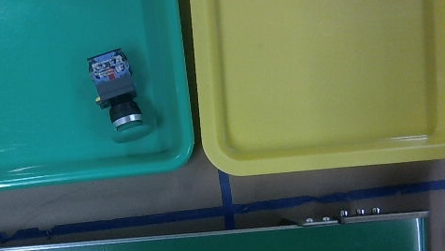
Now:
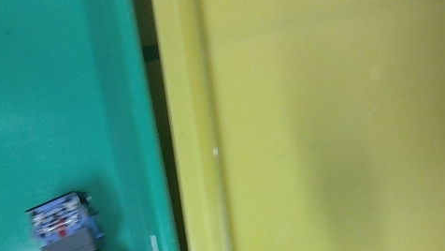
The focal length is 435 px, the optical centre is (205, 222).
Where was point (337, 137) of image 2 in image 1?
[300, 33]
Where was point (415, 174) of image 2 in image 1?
[349, 64]
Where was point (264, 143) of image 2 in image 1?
[250, 34]
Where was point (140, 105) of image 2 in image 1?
out of view
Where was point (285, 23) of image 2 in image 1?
out of view
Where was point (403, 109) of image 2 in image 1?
[344, 18]
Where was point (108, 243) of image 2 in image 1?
[139, 95]
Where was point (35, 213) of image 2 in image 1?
[93, 61]
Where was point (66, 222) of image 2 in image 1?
[114, 69]
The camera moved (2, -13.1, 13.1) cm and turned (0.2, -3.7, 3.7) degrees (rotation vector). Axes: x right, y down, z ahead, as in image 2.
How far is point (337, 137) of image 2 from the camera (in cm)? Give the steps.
Same point in image 1: (300, 33)
Lens distortion: small
Corrected for the turn = (300, 33) rotated by (-0.2, 3.7, -3.7) degrees = (317, 25)
Shift in y = 25 - 137 = -112 px
Pixels from centre = 25 - 222 = -197 px
Depth = (focal length * move down - pixels from centre * move ahead) / shift = (435 * (-13.1) - (-197) * 13.1) / (-112) = (-5698.5 - (-2580.7)) / (-112) = -3117.8 / (-112) = 27.8 cm
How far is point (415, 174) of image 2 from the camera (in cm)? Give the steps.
Same point in image 1: (349, 64)
Lens distortion: small
Corrected for the turn = (349, 64) rotated by (-0.2, 3.7, -3.7) degrees = (370, 52)
Shift in y = 52 - 174 = -122 px
Pixels from centre = 52 - 222 = -170 px
Depth = (focal length * move down - pixels from centre * move ahead) / shift = (435 * (-13.1) - (-170) * 13.1) / (-122) = (-5698.5 - (-2227)) / (-122) = -3471.5 / (-122) = 28.5 cm
